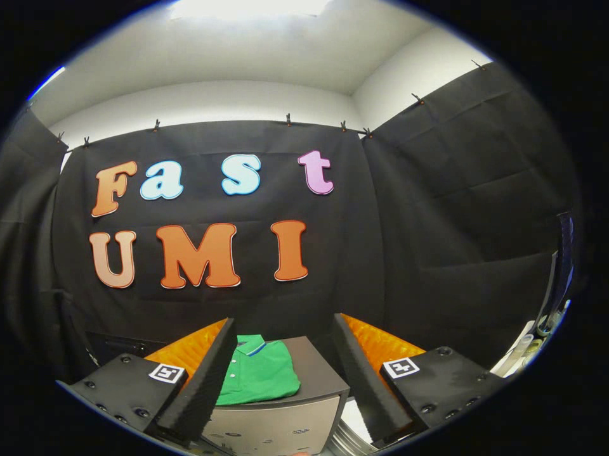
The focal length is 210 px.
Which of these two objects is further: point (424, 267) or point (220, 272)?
point (424, 267)

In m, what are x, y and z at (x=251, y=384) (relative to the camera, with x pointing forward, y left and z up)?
(0.290, 0.095, -0.358)

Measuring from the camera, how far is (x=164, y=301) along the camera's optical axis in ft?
2.288

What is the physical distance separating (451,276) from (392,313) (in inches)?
17.20

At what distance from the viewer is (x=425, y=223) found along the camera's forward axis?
0.964 meters

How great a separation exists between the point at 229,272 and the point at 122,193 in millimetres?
731

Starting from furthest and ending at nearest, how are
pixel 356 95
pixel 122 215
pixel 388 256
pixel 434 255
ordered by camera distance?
pixel 356 95 > pixel 388 256 > pixel 434 255 > pixel 122 215

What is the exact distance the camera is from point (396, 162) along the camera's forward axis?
3.694 ft

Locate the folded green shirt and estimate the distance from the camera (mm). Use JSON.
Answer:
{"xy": [259, 377], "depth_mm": 321}

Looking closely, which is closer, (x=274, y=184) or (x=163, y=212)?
(x=163, y=212)

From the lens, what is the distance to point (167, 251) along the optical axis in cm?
74.3

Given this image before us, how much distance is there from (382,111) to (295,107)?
103.8cm

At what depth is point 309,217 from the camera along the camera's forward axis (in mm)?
1017

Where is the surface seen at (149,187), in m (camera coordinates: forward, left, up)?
(0.790, 0.745, 0.242)

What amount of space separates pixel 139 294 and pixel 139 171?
2.322 ft

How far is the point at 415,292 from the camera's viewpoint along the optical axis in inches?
37.55

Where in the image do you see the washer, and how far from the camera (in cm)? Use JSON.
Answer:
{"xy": [315, 373], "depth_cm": 34.1}

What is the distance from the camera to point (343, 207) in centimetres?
110.7

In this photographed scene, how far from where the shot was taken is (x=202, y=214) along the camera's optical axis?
2.756ft
